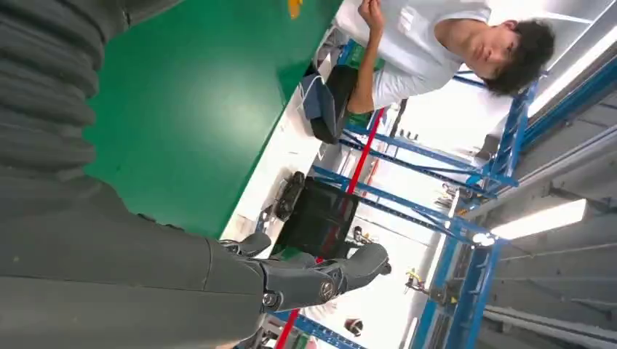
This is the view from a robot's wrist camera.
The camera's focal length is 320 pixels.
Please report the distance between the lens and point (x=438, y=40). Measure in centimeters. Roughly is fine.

99 centimeters

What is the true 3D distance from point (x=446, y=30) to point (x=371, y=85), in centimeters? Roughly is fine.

30 centimeters

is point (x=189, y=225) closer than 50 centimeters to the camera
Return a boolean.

False

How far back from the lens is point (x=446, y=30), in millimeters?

945 millimeters

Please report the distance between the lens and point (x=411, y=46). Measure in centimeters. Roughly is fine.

103 centimeters

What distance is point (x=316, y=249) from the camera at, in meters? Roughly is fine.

2.05 meters

